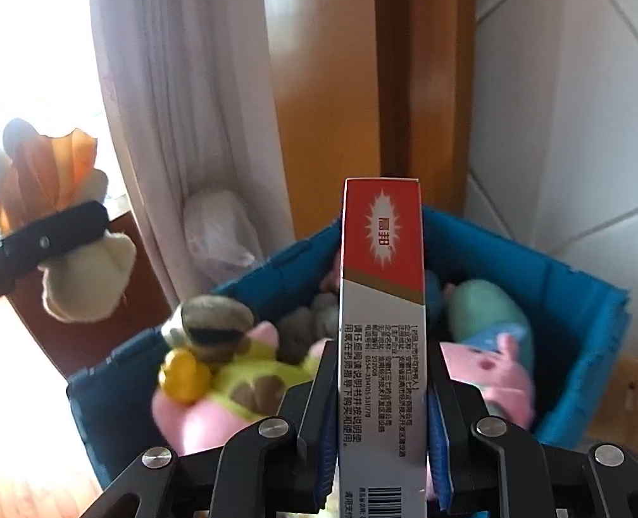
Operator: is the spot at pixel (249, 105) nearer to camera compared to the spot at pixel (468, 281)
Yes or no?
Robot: No
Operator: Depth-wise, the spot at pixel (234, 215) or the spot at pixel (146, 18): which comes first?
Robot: The spot at pixel (146, 18)
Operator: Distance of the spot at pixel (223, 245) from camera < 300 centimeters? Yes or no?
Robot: Yes
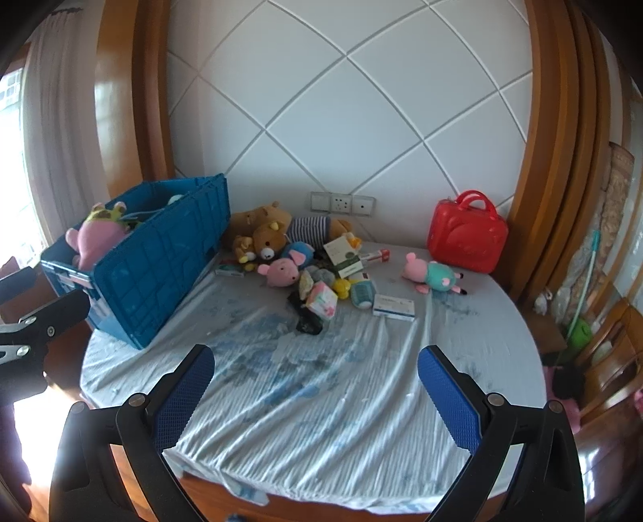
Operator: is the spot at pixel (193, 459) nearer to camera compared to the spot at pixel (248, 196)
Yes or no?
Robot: Yes
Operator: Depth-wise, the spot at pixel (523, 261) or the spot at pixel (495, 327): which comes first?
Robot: The spot at pixel (495, 327)
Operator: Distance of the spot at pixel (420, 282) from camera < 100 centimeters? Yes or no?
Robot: Yes
